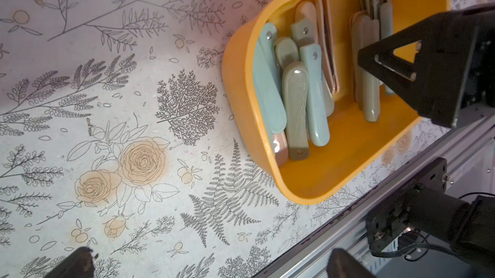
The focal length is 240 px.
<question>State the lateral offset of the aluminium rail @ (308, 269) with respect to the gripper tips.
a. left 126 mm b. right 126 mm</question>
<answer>b</answer>
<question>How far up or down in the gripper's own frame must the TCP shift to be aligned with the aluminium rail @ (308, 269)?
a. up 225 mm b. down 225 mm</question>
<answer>b</answer>
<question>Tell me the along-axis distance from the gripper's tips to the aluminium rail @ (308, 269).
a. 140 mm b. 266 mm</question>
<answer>a</answer>
